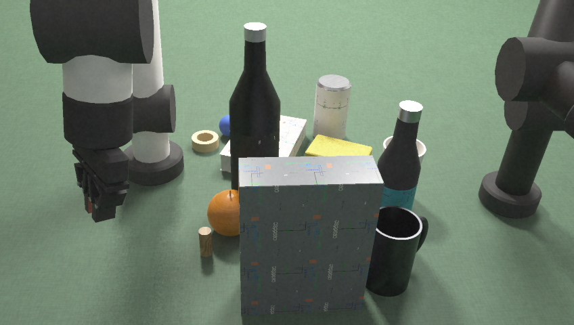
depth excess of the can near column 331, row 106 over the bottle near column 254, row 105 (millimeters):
245
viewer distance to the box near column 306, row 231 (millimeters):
593
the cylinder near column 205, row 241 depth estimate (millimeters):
734
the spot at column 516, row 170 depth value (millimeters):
821
